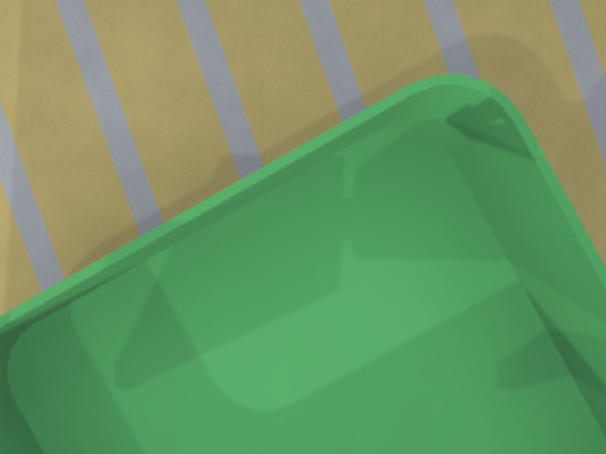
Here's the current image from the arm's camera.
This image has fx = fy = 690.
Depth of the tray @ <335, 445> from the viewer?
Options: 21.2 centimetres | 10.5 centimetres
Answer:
21.2 centimetres
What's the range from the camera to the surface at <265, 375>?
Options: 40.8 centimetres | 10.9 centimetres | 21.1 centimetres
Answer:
21.1 centimetres
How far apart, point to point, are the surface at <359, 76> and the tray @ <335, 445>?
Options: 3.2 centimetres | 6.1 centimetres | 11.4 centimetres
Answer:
11.4 centimetres
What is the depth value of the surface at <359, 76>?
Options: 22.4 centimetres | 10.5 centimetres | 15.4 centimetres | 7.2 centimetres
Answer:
22.4 centimetres
